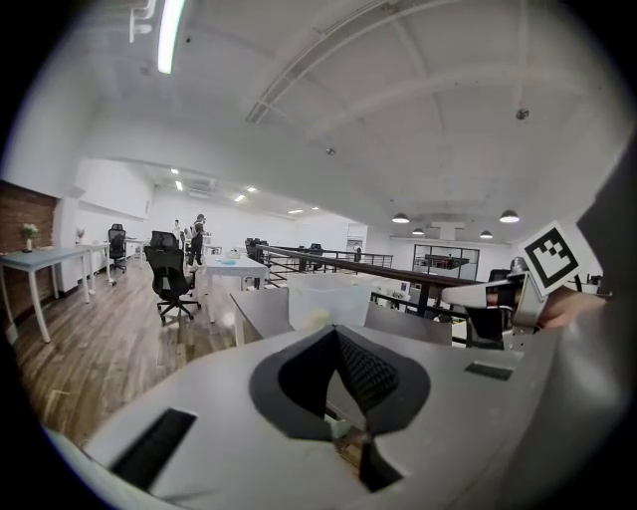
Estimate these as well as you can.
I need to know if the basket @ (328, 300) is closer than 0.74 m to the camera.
yes
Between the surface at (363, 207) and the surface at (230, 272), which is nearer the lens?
surface at (230, 272)
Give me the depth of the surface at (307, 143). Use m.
2.84
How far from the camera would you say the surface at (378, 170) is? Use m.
3.72
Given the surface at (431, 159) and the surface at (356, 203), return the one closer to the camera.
surface at (431, 159)
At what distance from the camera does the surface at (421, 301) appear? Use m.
0.89
